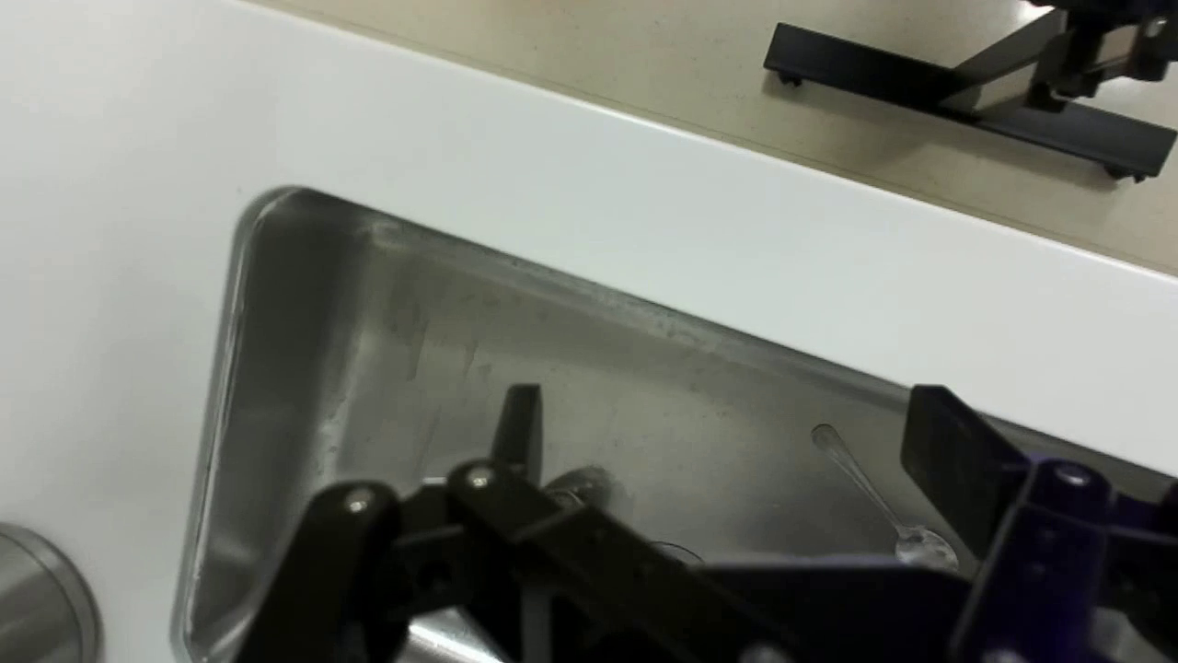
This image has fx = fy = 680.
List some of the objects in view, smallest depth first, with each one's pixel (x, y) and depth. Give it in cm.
1. stainless steel container: [48, 613], 50.2 cm
2. metal spoon: [915, 545], 54.6 cm
3. stainless steel sink: [357, 342], 61.5 cm
4. black metal stand: [1126, 146], 103.1 cm

